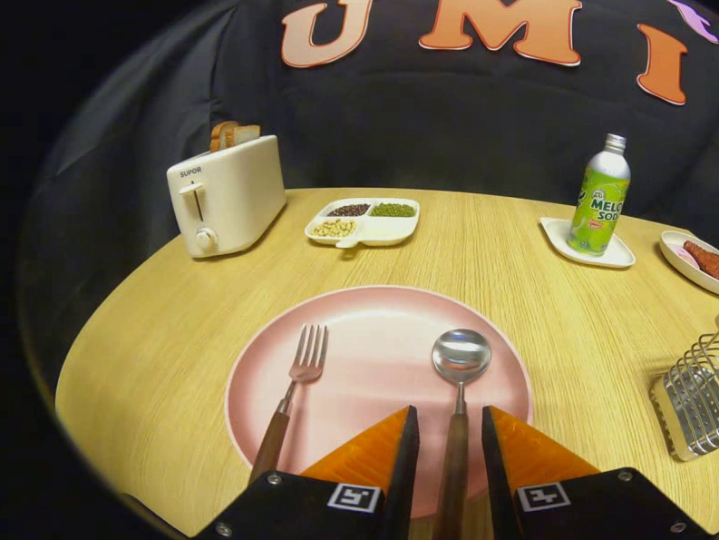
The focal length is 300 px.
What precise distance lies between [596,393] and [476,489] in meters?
0.131

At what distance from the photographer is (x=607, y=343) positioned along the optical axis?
0.618ft

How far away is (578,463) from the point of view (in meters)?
0.059

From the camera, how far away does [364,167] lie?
2.232ft

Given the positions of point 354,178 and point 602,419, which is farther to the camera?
point 354,178

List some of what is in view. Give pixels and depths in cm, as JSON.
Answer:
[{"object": "spoon", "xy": [457, 407], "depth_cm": 15.5}, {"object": "pink plate", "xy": [380, 316], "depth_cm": 25.3}]

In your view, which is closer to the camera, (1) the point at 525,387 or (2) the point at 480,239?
(1) the point at 525,387

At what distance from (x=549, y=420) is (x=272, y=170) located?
20.60 inches

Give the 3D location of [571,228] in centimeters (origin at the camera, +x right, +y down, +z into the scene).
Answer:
(29.1, -7.5, 33.7)

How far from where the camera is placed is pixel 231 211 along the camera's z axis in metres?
0.373

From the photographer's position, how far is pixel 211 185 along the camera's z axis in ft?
1.127

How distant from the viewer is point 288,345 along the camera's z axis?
0.230 m

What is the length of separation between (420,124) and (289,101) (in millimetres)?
354

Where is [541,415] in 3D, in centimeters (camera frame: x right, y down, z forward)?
(11.6, 11.4, 14.9)

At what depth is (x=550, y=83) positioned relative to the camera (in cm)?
39.7

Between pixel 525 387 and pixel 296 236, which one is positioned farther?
pixel 296 236

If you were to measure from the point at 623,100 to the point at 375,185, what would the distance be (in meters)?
0.630

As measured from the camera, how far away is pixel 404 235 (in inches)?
14.59
